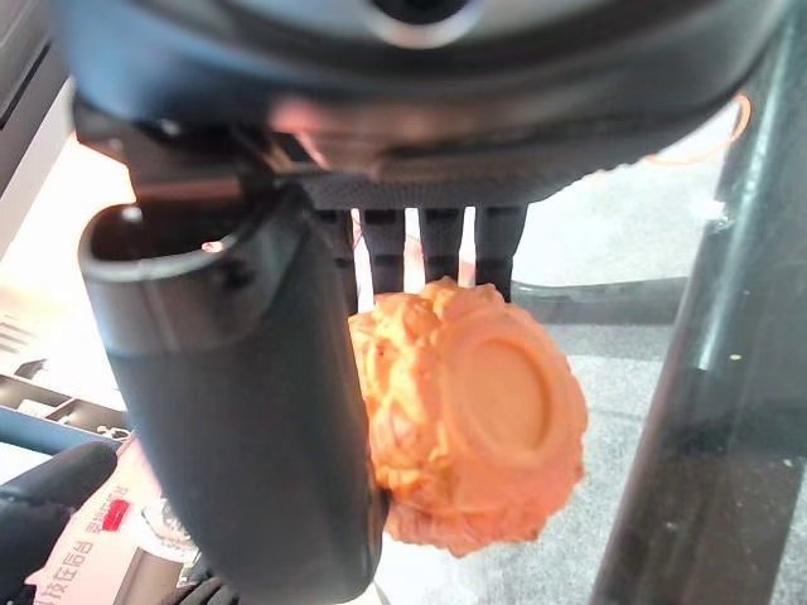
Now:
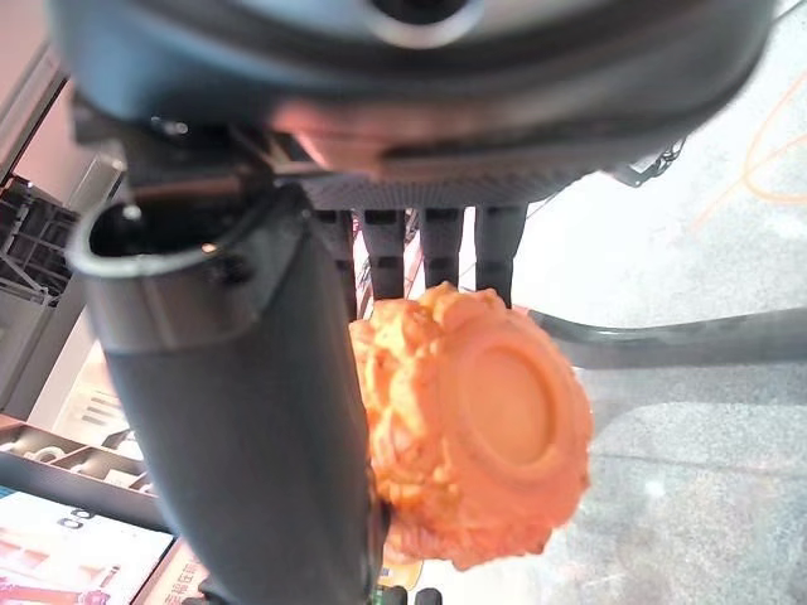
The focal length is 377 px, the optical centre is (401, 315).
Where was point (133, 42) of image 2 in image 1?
on the gripper
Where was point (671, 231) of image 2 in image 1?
[600, 199]
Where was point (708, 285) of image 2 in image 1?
[621, 252]
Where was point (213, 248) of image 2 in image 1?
on the gripper
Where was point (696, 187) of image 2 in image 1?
hidden
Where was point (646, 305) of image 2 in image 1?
[568, 267]
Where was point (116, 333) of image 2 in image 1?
on the gripper
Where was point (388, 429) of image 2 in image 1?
moved
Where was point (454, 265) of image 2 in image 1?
on the gripper
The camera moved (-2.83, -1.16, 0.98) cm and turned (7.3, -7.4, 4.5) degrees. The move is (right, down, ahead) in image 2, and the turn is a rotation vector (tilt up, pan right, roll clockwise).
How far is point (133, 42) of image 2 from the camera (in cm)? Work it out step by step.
Same point in image 1: it moves with the camera, so can't triangulate
Depth by eye: about 4.1 cm
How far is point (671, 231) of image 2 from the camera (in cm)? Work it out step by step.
Same point in image 1: (600, 199)
Lens distortion: small
With the camera's turn undone = (600, 199) rotated by (-7.3, 7.4, -4.5) degrees = (650, 225)
Shift in x = 650 - 671 = -21 px
Pixels from centre = 650 - 401 = 249 px
Depth = (focal length * move right - pixels from centre * move ahead) / shift = (377 * (-2.83) - 249 * 0.98) / (-21) = (-1066.91 - 244.02) / (-21) = -1310.93 / (-21) = 62.4 cm
